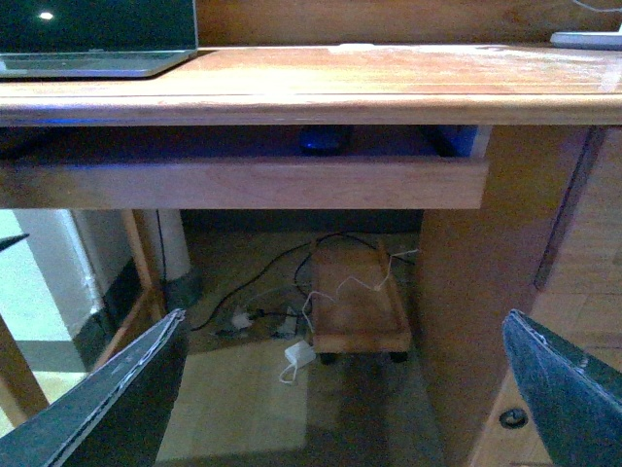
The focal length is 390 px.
How far must the end effector move forward until its tips are level with the pull-out tray near column 243, row 182, in cm? Just the number. -> 28.0
The pull-out tray near column 243, row 182, relative to the gripper: left side or right side? -> left
The mouse near column 324, row 138: how far in front of the fingers, along the direction the hand points, in cm? Just the number. -> 30.1
